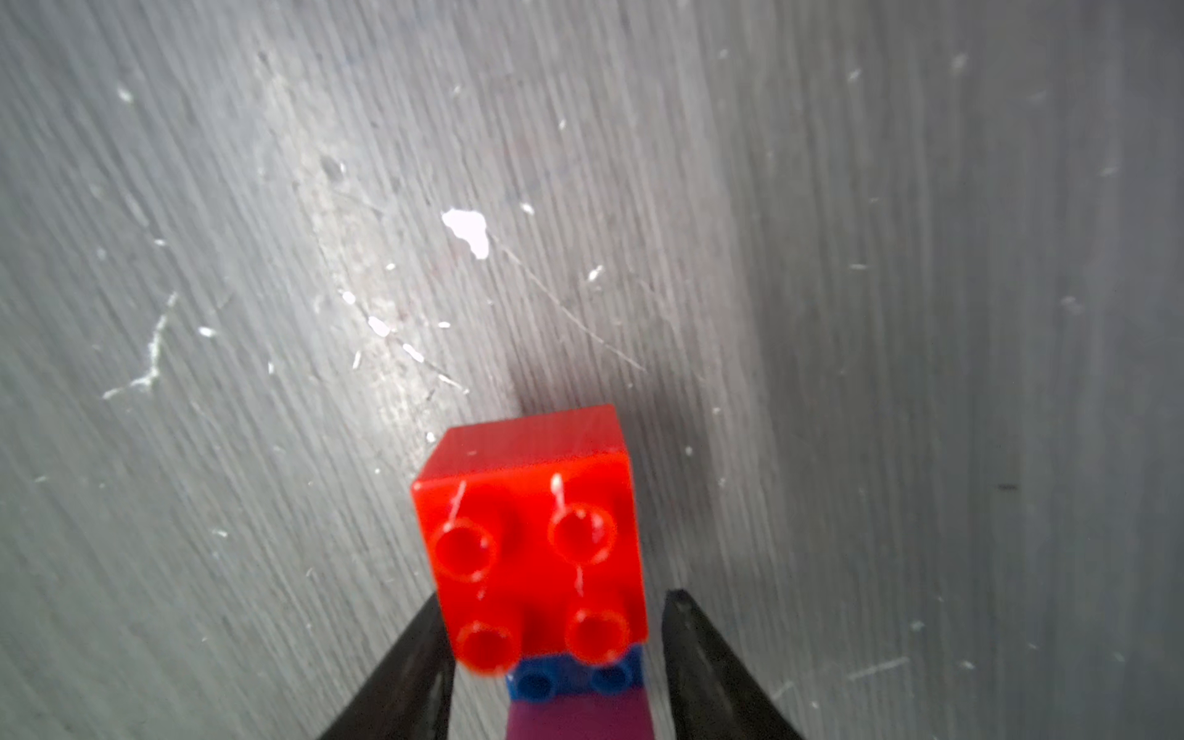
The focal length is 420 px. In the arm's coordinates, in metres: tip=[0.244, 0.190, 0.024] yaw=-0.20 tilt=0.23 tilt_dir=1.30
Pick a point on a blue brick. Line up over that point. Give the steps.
Blue brick: pixel (570, 679)
Spot straight below the gripper: (576, 570)
Gap right in the image ≈ -0.002 m
Gap up in the image ≈ -0.006 m
Image right, in the arm's axes = (cos(yaw), sin(yaw)) = (cos(-0.20), sin(-0.20)) = (0.980, -0.199)
Image up, in the arm's axes = (-sin(yaw), cos(yaw)) = (0.199, 0.980)
Move = gap right × image right + gap up × image up = -0.002 × (0.980, -0.199) + (-0.006) × (0.199, 0.980) = (-0.003, -0.005) m
Goal = tip + move = (0.244, 0.190) + (-0.003, -0.005) = (0.241, 0.185) m
Distance to move = √((-0.003)² + (-0.005)²) = 0.006 m
Lined up before moving (within 0.02 m)? 0.006 < 0.02, so yes
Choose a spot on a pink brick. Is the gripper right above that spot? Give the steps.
Pink brick: pixel (576, 717)
Spot straight below the gripper: (576, 570)
Gap right in the image ≈ 0.000 m
Gap up in the image ≈ -0.010 m
Image right, in the arm's axes = (cos(yaw), sin(yaw)) = (cos(-0.20), sin(-0.20)) = (0.980, -0.199)
Image up, in the arm's axes = (-sin(yaw), cos(yaw)) = (0.199, 0.980)
Move = gap right × image right + gap up × image up = 0.000 × (0.980, -0.199) + (-0.010) × (0.199, 0.980) = (-0.002, -0.010) m
Goal = tip + move = (0.244, 0.190) + (-0.002, -0.010) = (0.242, 0.180) m
Distance to move = √((-0.002)² + (-0.010)²) = 0.010 m
Lined up (within 0.02 m)? 0.010 < 0.02, so yes
